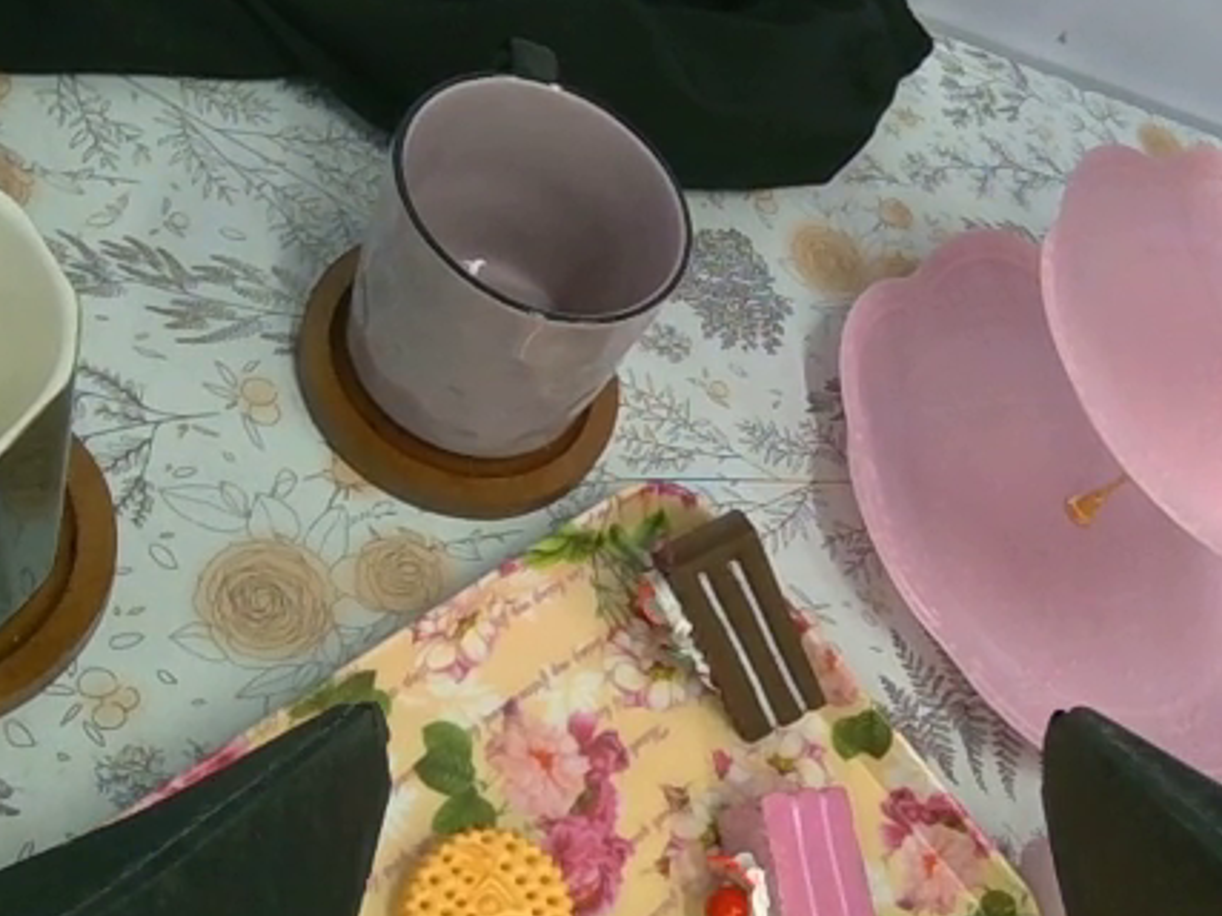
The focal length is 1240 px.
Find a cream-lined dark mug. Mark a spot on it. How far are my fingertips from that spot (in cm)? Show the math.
Where the fingertips would meet: pixel (717, 732), depth ≈ 14.9 cm
Cream-lined dark mug: pixel (522, 256), depth ≈ 41.6 cm
Ahead = object depth - fingertip depth = 41.6 - 14.9 = 26.7 cm
Right of the fingertips ≈ -7.0 cm
Down from the fingertips ≈ -12.7 cm
Distance = √(ahead² + right² + down²) = √(26.7² + (-7.0)² + (-12.7)²) = 30.4 cm
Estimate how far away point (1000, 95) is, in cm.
65.9
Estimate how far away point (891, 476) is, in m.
0.494
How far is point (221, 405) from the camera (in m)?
0.381
